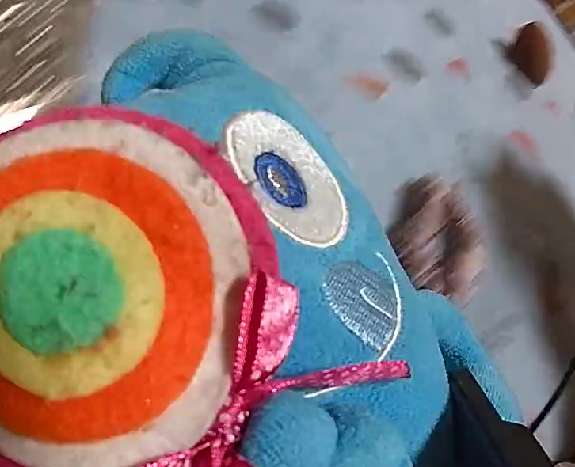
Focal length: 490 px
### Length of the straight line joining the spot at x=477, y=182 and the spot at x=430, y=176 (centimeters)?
My estimate is 4.4 cm.

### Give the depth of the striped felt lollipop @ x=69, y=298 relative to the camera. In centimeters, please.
Close to 5.7 cm.

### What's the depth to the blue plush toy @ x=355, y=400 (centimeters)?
8.1 cm, roughly.

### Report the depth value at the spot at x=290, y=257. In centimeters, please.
Depth: 8.7 cm.

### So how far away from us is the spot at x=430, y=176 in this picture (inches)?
It's 11.1 in away.

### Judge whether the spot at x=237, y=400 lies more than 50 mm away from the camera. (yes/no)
Yes.

